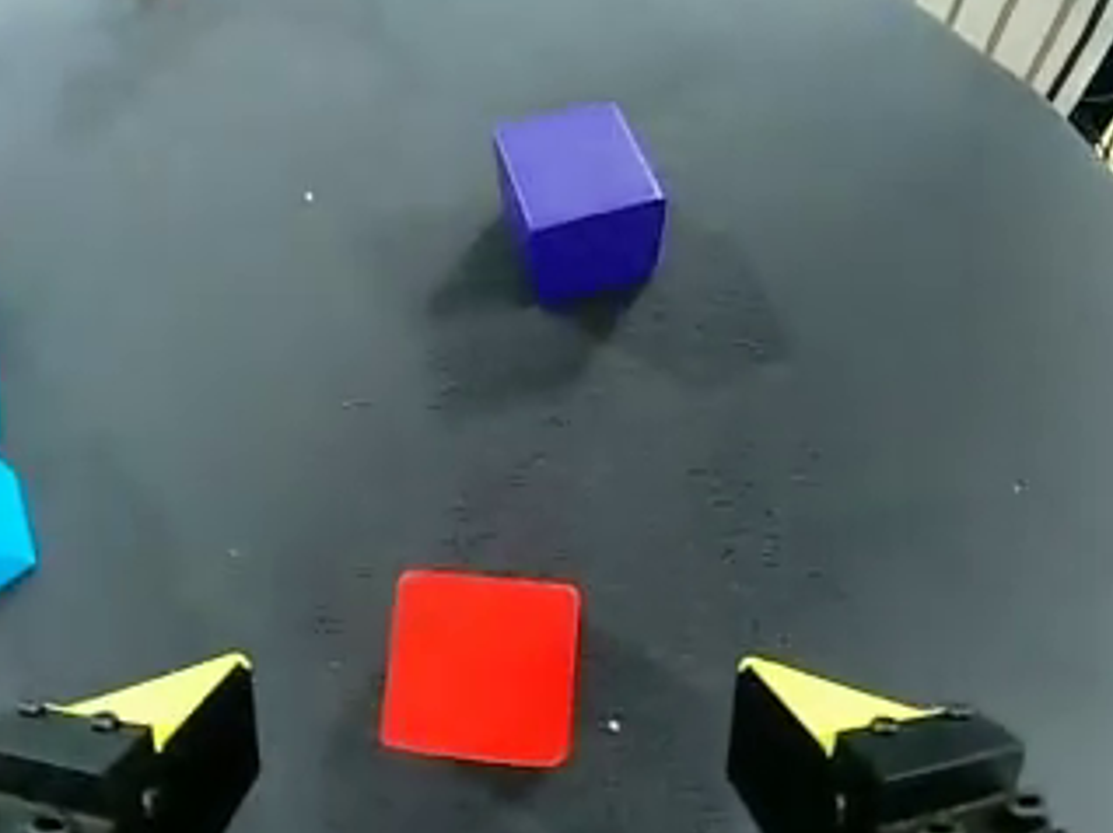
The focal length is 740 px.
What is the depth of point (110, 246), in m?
0.197
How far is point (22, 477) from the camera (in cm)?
17.0
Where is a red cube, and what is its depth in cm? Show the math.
Pixel: (481, 677)
Opposite edges: (390, 659), (575, 678)
Apparent span = √((575 − 390)² + (678 − 659)²) = 186 px
Real span ≈ 3.0 cm
Distance = focal length × real span / apparent span = 740 × 3.0 / 186 = 11.9 cm
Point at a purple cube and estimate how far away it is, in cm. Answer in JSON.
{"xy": [582, 204], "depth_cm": 14.6}
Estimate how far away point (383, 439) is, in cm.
16.3
